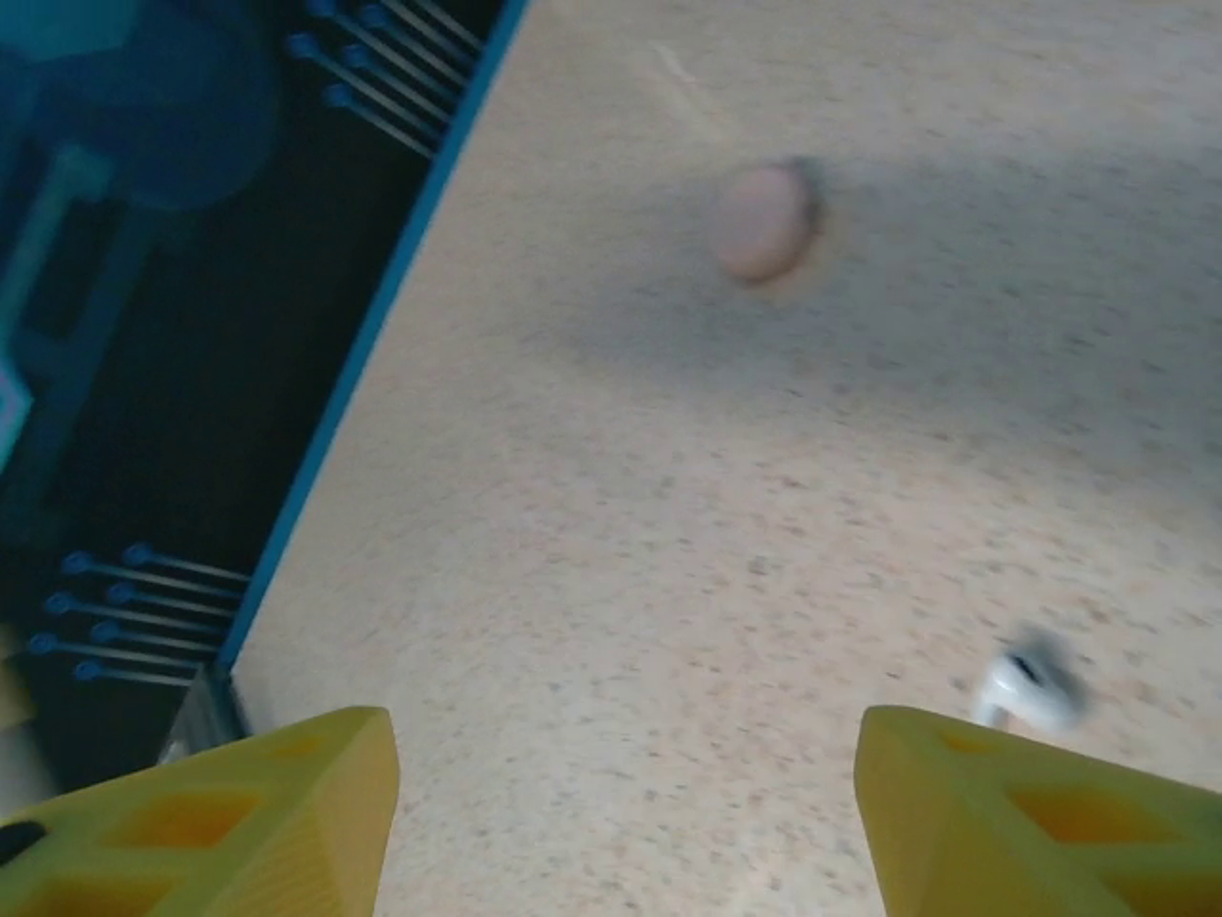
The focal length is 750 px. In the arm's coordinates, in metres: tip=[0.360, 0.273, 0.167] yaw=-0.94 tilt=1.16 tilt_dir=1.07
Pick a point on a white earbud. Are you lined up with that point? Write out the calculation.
White earbud: at (1024, 686)
Spot straight below the gripper: (1042, 813)
Gap right in the image ~ 0.007 m (measured in the arm's xy plane; from this camera angle, the point appears left of the landing spot)
Gap up in the image ~ 0.028 m
Image right, in the arm's axes = (cos(yaw), sin(yaw)) = (cos(-0.94), sin(-0.94)) = (0.590, -0.808)
Image up, in the arm's axes = (-sin(yaw), cos(yaw)) = (0.808, 0.590)
Move = gap right * image right + gap up * image up = 0.007 * (0.590, -0.808) + 0.028 * (0.808, 0.590) = (0.027, 0.011) m
New position = tip + move = (0.360, 0.273) + (0.027, 0.011) = (0.387, 0.284) m
Distance to move = sqrt(0.027**2 + 0.011**2) = 0.029 m
Lined up (within 0.02 m)? 0.029 >= 0.02, so no
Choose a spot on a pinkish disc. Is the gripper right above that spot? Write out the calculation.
Pinkish disc: at (760, 228)
Spot straight below the gripper: (1042, 813)
Gap right in the image ~ -0.041 m
Gap up in the image ~ 0.220 m
Image right, in the arm's axes = (cos(yaw), sin(yaw)) = (cos(-0.94), sin(-0.94)) = (0.590, -0.808)
Image up, in the arm's axes = (-sin(yaw), cos(yaw)) = (0.808, 0.590)
Move = gap right * image right + gap up * image up = -0.041 * (0.590, -0.808) + 0.220 * (0.808, 0.590) = (0.154, 0.163) m
New position = tip + move = (0.360, 0.273) + (0.154, 0.163) = (0.514, 0.436) m
Distance to move = sqrt(0.154**2 + 0.163**2) = 0.224 m
Lined up (within 0.02 m)? 0.224 >= 0.02, so no
